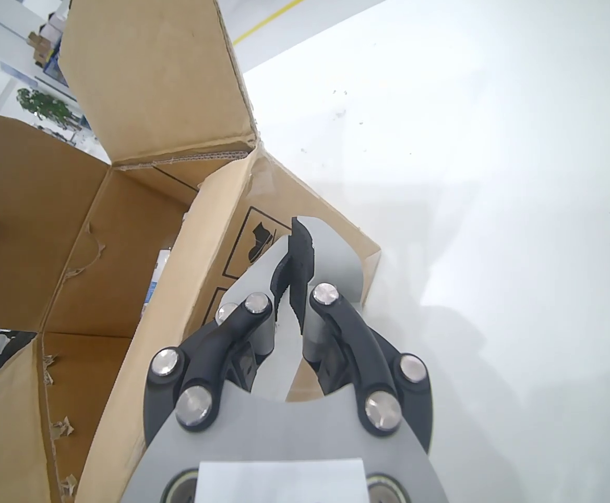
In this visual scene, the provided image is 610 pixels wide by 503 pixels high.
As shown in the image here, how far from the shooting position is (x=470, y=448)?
0.155m

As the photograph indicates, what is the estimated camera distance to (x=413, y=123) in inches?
9.44

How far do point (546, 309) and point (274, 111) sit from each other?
0.408 metres

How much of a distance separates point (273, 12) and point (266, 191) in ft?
8.744

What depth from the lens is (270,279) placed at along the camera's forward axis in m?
0.097

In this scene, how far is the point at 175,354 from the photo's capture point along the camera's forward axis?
6.9 centimetres

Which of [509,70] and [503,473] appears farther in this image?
[509,70]

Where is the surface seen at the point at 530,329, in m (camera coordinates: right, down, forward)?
(0.141, 0.049, 0.154)

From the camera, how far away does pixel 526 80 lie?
18.8 cm

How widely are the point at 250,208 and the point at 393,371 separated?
0.089 metres

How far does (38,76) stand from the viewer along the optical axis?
3.319 m

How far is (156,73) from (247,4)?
3.302 m

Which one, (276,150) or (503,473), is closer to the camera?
(503,473)

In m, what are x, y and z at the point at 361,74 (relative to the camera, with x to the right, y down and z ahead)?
(0.071, -0.222, 0.298)

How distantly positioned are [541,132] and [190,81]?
0.807 feet

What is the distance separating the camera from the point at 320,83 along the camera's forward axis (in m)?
0.341

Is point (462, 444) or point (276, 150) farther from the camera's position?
point (276, 150)

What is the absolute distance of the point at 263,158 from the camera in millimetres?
124

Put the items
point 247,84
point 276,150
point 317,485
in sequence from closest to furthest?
1. point 317,485
2. point 276,150
3. point 247,84

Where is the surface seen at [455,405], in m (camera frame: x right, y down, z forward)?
(0.099, 0.102, 0.166)

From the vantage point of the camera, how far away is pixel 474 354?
0.168 meters

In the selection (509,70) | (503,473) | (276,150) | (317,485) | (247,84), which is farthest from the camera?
(247,84)

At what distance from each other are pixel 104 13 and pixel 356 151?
233mm
